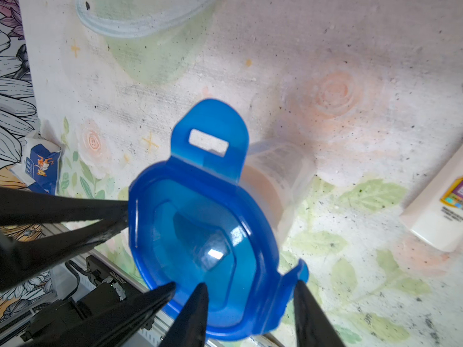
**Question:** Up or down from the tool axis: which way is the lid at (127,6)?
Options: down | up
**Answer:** up

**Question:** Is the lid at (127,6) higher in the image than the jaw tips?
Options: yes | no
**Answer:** yes

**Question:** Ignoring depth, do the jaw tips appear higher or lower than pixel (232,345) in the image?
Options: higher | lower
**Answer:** higher

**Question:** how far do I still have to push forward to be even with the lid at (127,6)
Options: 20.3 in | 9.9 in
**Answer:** 9.9 in

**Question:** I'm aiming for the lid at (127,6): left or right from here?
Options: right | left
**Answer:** left

